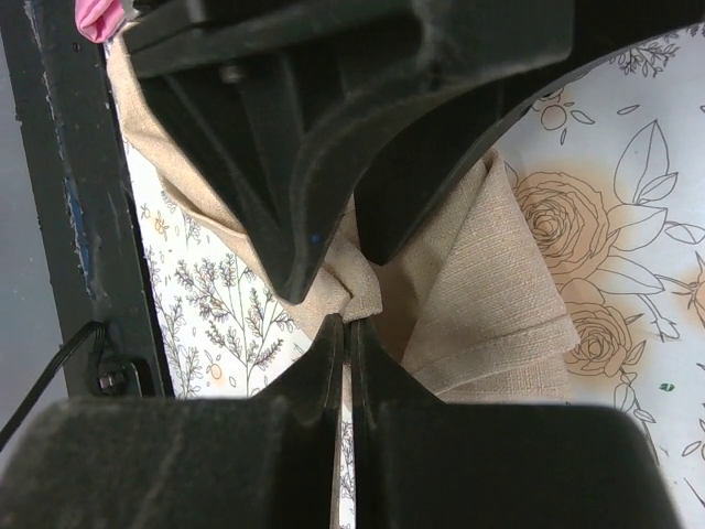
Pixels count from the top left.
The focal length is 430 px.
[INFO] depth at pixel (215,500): 3 centimetres
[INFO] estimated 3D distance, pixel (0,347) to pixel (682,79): 55 centimetres
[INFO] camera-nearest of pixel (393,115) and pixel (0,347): Pixel (393,115)
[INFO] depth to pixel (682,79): 13 centimetres
